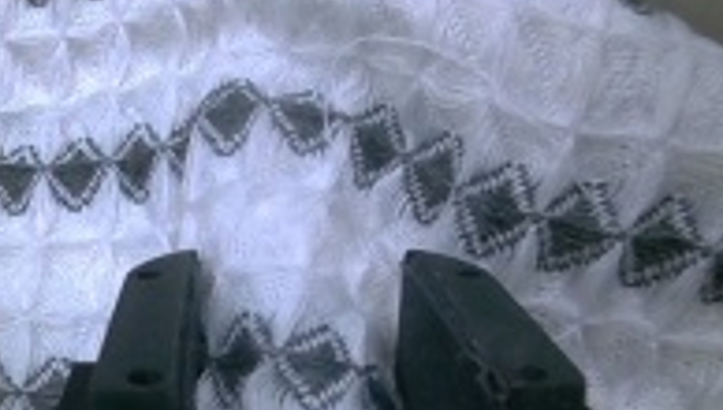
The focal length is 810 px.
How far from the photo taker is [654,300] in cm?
10.6

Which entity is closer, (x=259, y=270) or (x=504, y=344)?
(x=504, y=344)

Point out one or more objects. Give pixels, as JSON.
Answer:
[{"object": "cloth", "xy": [337, 106]}]

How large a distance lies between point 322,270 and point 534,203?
1.15 inches

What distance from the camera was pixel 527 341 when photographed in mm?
80

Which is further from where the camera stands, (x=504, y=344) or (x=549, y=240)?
(x=549, y=240)

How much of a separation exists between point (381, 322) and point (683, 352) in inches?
1.46

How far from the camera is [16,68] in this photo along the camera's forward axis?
0.148 metres

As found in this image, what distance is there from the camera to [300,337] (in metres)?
0.096

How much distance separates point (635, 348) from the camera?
0.343 ft

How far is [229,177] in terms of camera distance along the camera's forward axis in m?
0.112

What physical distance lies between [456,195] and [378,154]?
0.038 feet

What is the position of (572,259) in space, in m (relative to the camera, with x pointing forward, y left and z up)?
(0.106, -0.026, -0.007)

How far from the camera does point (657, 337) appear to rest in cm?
10.5

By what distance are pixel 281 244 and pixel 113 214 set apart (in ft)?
0.108

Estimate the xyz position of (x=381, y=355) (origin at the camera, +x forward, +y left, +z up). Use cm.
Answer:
(9.7, -0.2, -1.8)

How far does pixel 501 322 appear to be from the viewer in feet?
0.273
